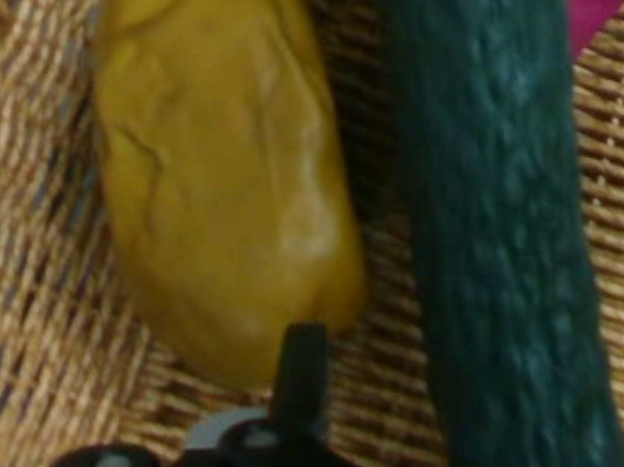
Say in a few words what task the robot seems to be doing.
Probably picking up or placing produce
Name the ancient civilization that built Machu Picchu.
The Inca
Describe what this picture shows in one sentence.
A wrinkled yellow item and a long dark green cucumber lie on a woven wicker surface, with part of a dark gripper at the bottom edge.
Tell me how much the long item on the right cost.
Can't tell from the photo
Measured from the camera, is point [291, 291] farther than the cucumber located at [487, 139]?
Yes
